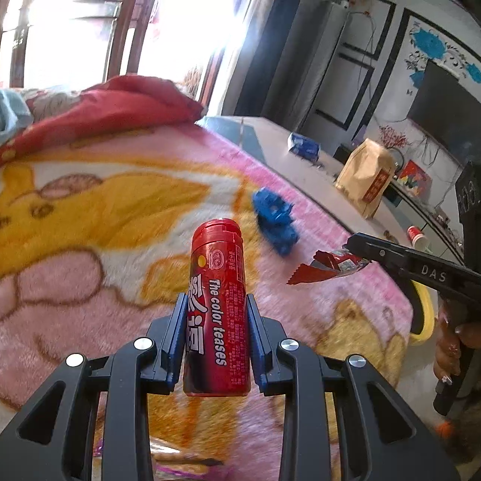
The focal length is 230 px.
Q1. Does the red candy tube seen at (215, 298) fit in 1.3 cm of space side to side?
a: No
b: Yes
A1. a

